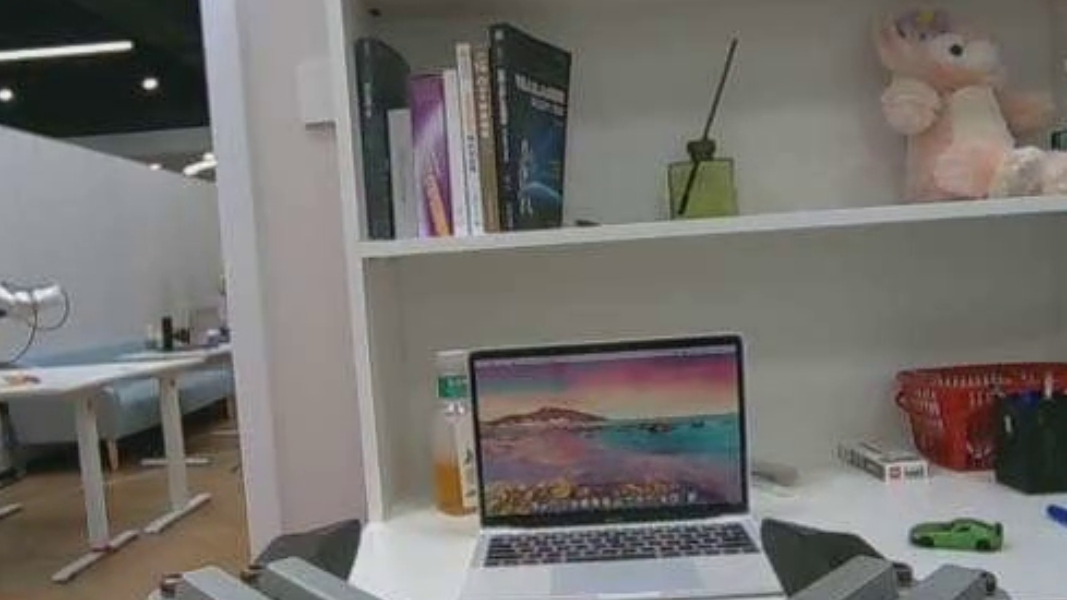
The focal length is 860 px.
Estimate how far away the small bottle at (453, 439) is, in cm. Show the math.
Actual size ≈ 19.6 cm
Endpoints: (450, 351), (457, 513)
Apparent size = sqrt((457 - 450)^2 + (513 - 351)^2) = 162 px
Depth = focal length * actual size / apparent size = 860 * 19.6 / 162 = 104.0 cm
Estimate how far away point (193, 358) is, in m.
4.412
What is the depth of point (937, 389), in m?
1.070
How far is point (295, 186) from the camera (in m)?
1.243
